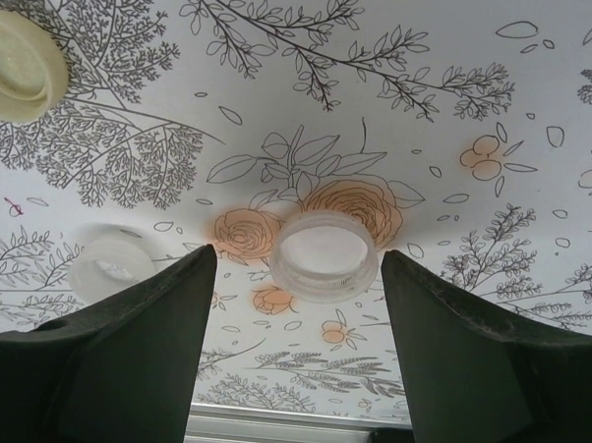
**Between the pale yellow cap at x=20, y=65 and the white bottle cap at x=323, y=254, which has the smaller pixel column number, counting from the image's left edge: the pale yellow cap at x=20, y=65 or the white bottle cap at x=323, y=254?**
the pale yellow cap

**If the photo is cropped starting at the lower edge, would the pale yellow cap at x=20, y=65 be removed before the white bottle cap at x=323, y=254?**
no

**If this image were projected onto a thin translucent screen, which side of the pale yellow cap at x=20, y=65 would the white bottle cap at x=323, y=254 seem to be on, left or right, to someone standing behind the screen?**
left

